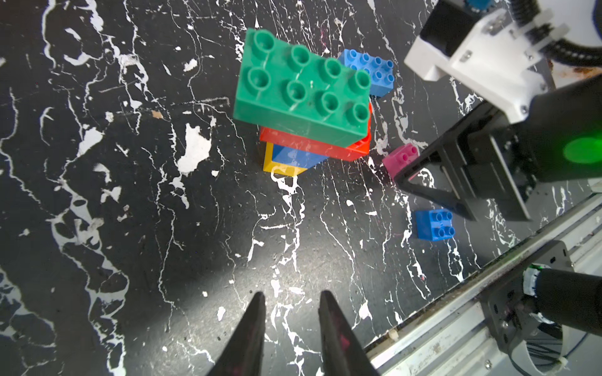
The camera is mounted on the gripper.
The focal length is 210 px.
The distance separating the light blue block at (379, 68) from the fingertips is 24.7 cm.
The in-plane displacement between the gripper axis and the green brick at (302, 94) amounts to 0.3 cm to the right and 7.9 cm up.
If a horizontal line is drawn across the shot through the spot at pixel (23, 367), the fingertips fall above it.
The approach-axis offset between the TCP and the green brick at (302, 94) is 3.5 cm.
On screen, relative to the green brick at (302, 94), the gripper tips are lower.
